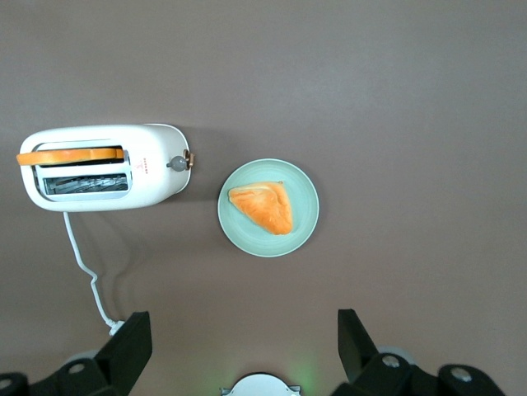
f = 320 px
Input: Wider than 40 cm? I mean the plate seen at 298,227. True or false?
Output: False.
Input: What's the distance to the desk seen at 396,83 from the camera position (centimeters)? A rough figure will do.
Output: About 60 cm from the camera.
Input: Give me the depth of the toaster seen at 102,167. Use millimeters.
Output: 477 mm or so.
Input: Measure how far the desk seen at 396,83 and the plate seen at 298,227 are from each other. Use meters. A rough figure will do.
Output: I get 0.34 m.
